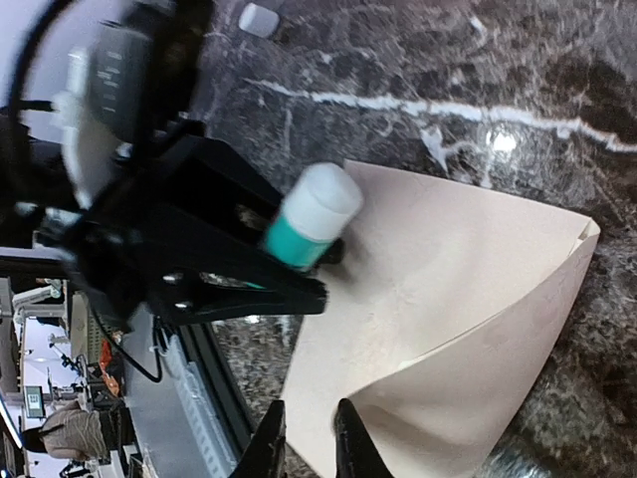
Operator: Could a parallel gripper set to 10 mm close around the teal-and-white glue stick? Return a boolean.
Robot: False
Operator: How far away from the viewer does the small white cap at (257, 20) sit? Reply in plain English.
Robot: Somewhere near 221 mm.
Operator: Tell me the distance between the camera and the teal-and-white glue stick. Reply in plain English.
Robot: 108 mm, roughly.
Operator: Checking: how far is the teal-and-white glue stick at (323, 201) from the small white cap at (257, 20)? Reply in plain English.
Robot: Close to 197 mm.
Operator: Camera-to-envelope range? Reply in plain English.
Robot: I'd say 113 mm.
